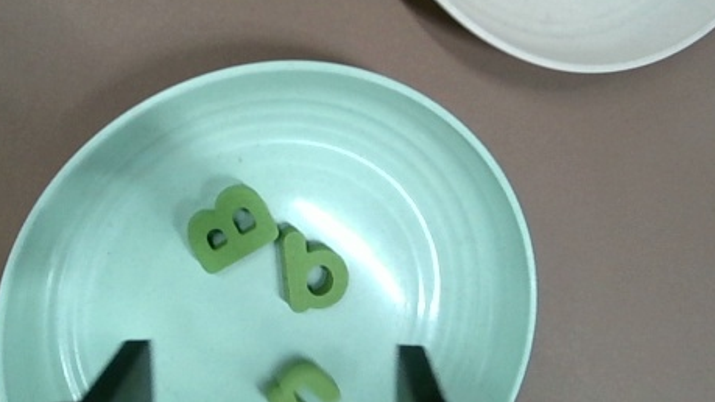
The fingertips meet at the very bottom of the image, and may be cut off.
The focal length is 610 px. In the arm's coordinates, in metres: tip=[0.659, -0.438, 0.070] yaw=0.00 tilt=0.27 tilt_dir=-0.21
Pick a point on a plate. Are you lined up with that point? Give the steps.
Plate: pixel (357, 161)
Going straight down, the gripper lands at: (237, 298)
Gap right in the picture ~ 0.047 m
Gap up in the picture ~ 0.051 m
Picture right, in the arm's axes = (cos(yaw), sin(yaw)) = (cos(0.00), sin(0.00)) = (1.000, 0.000)
Picture up, in the arm's axes = (-sin(yaw), cos(yaw)) = (0.000, 1.000)
Move = gap right * picture right + gap up * picture up = 0.047 * (1.000, 0.000) + 0.051 * (0.000, 1.000) = (0.047, 0.051) m
Goal = tip + move = (0.659, -0.438) + (0.047, 0.051) = (0.706, -0.387) m
Length of the move = sqrt(0.047**2 + 0.051**2) = 0.069 m
Lined up (within 0.02 m)? 0.069 >= 0.02, so no
